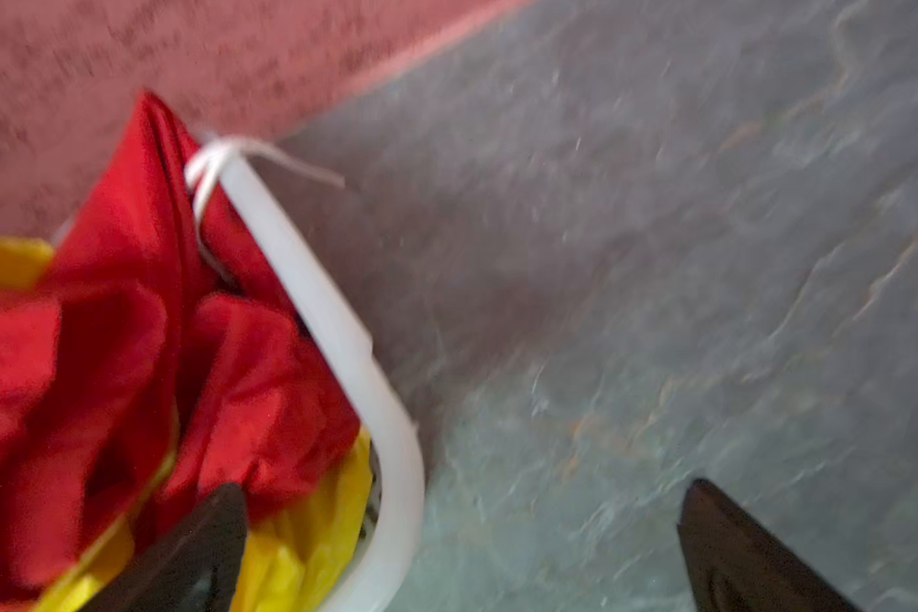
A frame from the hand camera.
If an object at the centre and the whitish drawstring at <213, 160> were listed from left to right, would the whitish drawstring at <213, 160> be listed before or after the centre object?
before
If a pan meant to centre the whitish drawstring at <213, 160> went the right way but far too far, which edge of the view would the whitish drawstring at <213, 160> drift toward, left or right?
right
